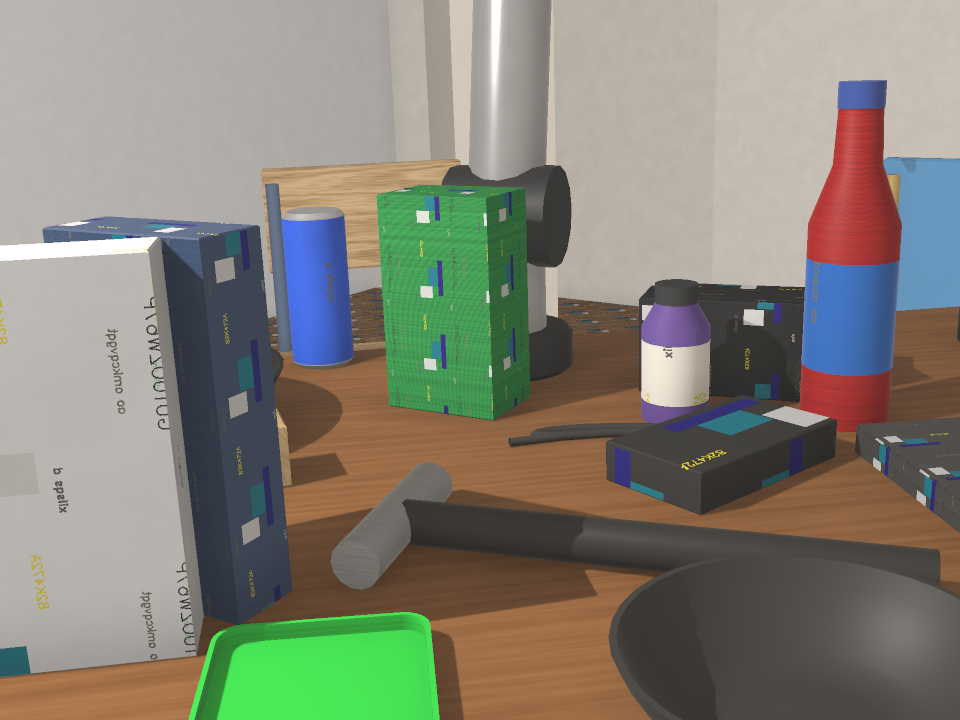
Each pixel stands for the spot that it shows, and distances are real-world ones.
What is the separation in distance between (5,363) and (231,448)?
104mm

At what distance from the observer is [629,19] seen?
4.38m

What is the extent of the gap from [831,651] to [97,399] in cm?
32.4

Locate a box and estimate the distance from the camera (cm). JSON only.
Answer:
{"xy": [720, 452], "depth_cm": 64.1}

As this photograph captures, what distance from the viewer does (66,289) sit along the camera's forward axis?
440 millimetres

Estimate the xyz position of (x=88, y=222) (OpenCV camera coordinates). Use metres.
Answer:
(-0.189, -0.066, 0.525)

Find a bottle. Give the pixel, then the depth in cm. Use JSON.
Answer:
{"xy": [852, 271], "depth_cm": 71.4}

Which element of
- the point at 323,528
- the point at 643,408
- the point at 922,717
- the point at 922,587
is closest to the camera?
the point at 922,717

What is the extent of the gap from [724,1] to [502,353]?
372.7cm

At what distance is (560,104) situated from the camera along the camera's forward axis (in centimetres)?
465.9

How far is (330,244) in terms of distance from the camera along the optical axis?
2.991 ft

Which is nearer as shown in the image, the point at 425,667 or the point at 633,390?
the point at 425,667

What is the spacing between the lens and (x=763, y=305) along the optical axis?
2.617 ft

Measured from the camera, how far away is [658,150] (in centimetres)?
444.7

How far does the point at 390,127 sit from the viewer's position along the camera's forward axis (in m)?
5.19

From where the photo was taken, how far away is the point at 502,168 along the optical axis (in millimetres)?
859

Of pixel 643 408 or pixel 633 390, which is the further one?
pixel 633 390

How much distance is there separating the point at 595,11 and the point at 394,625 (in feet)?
14.05

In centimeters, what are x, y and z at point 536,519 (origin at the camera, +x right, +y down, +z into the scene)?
(2.9, 8.2, 56.3)
